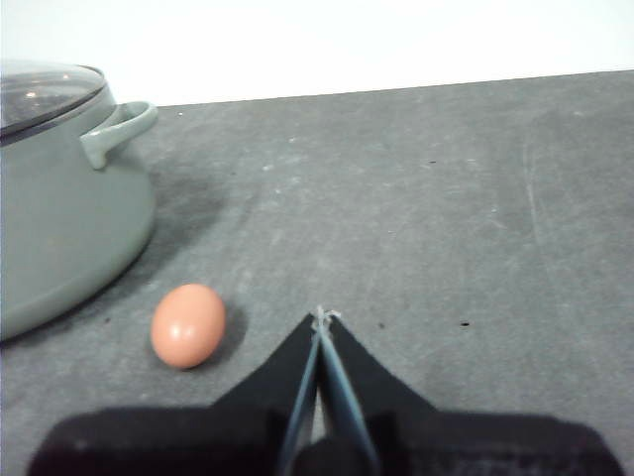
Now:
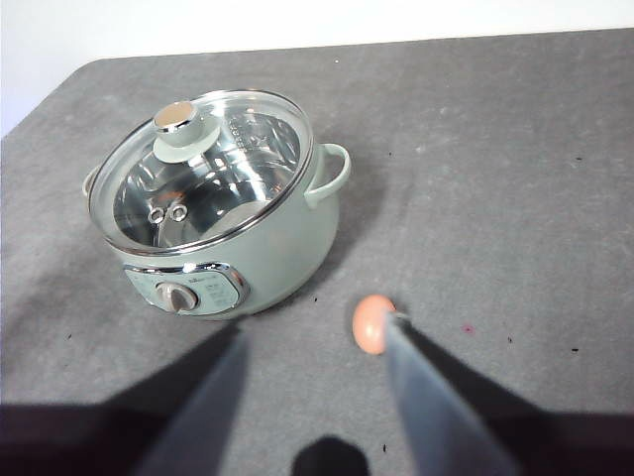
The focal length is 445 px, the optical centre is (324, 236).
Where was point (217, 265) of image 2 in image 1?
out of view
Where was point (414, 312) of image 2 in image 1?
[253, 314]
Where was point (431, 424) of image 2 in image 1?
on the gripper
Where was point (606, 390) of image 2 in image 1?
[516, 364]
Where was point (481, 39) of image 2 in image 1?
[329, 95]
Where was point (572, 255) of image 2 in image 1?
[441, 234]
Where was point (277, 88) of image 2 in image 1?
hidden
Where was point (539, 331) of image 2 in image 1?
[417, 311]
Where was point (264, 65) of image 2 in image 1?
hidden
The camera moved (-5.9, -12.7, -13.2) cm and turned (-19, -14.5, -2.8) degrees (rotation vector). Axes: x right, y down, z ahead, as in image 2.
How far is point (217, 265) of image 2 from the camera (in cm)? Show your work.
In image 1: out of view, so can't triangulate
Depth by eye ~ 39.5 cm
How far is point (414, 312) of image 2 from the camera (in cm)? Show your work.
In image 1: (253, 314)
Lens distortion: small
Without the rotation = (253, 314) rotated by (19, 14.5, 2.8) degrees = (367, 164)
Parallax in y = 164 - 312 = -148 px
Pixels from centre = 164 - 236 = -72 px
Depth = (focal length * move down - pixels from centre * move ahead) / parallax = (445 * (-12.7) - (-72) * (-13.2)) / (-148) = (-5651.5 - 950.4) / (-148) = -6601.9 / (-148) = 44.6 cm
